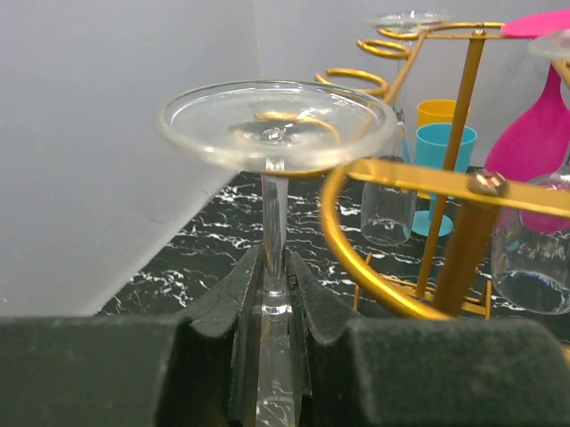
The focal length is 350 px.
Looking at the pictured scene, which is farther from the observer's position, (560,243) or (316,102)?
(560,243)

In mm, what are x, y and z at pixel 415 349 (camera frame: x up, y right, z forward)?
(-12, 13, 32)

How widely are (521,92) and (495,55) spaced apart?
0.089 m

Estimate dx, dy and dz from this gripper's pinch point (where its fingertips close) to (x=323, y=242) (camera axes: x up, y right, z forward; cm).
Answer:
(-2.6, 7.8, 44.3)

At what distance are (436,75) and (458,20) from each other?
102mm

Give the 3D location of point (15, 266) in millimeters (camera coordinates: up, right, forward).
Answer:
(-63, -328, 430)

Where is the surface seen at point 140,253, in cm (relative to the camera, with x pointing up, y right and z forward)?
(-6.4, -23.9, 60.2)

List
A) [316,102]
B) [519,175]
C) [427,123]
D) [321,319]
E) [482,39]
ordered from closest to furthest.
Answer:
1. [321,319]
2. [316,102]
3. [482,39]
4. [519,175]
5. [427,123]

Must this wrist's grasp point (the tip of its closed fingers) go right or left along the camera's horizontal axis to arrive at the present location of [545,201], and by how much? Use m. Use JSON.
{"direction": "right", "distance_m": 0.069}

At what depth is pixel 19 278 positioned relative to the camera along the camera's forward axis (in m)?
0.435

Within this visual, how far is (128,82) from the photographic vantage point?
1.804 ft

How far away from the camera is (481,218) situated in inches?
3.66

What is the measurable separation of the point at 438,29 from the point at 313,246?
378 millimetres

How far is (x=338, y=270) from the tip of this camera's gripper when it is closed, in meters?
0.400

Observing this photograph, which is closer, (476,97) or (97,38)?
(97,38)

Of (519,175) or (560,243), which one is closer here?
(560,243)

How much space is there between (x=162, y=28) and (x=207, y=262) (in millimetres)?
408

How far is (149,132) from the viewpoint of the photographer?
1.969 ft

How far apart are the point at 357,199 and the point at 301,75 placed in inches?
14.40

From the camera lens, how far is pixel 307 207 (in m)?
0.684

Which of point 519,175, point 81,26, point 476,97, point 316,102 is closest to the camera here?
point 316,102

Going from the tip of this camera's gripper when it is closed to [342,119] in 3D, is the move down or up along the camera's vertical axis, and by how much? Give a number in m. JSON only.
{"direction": "up", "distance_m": 0.048}

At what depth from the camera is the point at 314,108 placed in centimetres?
11.2

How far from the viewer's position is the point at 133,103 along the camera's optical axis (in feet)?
1.850

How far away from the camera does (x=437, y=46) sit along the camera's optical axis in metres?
0.688

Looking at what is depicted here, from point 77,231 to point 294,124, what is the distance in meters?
0.496

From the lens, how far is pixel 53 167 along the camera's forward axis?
460 millimetres
